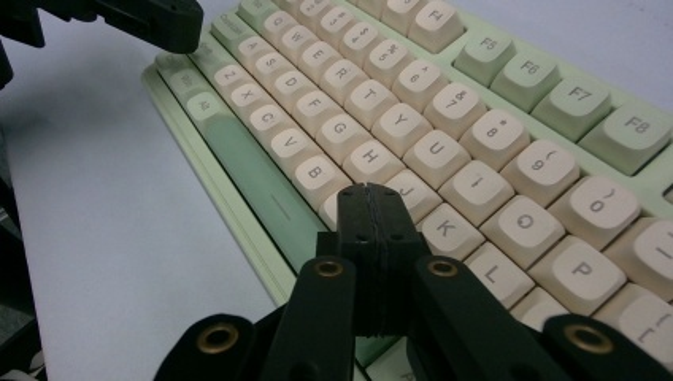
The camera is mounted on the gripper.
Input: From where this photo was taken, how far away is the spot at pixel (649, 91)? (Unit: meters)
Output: The spot at pixel (649, 91) sits about 0.154 m away.
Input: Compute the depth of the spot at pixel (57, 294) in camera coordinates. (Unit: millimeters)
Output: Looks like 159 mm.
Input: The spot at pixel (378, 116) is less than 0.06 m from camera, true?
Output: No
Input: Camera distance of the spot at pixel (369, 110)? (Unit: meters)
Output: Roughly 0.139 m from the viewpoint.
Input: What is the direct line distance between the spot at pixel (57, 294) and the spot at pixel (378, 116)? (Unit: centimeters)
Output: About 16.7 cm apart.
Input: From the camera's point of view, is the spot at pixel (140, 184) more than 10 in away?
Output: No
